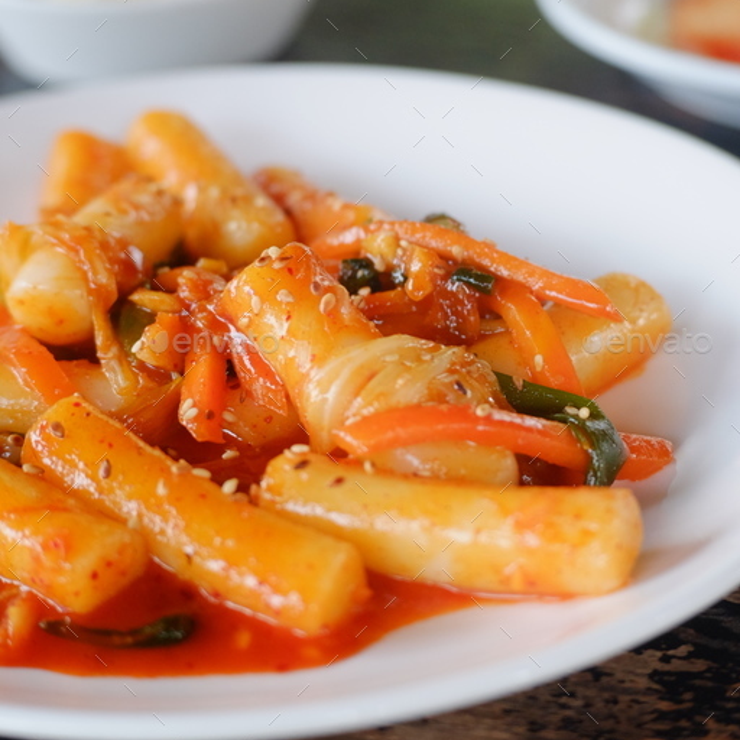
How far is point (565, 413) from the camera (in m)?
0.37
